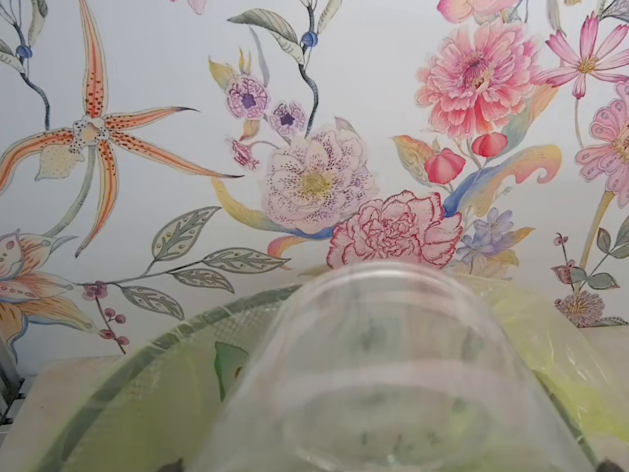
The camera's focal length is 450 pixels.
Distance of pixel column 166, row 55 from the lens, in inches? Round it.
16 in
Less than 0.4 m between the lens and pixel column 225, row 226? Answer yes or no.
No
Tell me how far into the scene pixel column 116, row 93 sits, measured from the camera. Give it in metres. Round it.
0.42 m
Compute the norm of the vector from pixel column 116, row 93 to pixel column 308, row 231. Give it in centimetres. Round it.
21 cm
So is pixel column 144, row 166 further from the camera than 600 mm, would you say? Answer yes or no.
No
